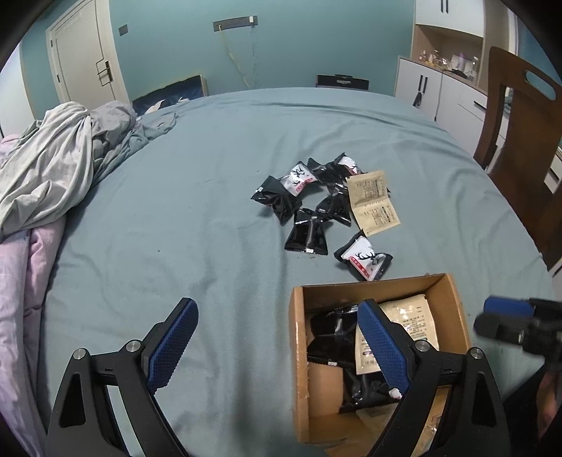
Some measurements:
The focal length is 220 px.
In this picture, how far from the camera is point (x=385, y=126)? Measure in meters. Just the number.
0.530

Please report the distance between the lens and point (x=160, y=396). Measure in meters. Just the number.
0.170

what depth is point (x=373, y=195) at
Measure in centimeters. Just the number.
31.3

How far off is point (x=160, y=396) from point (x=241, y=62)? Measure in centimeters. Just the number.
191.4

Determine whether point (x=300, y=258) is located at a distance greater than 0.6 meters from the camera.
No

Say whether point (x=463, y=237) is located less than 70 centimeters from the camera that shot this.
Yes

